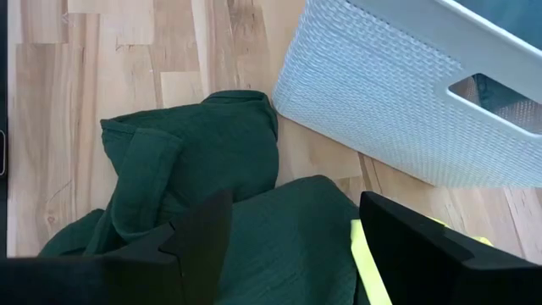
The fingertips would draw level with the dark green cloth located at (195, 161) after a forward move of 16.1 centimeters.
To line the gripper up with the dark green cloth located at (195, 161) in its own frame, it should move 8.9 centimeters to the left and 4.9 centimeters down.
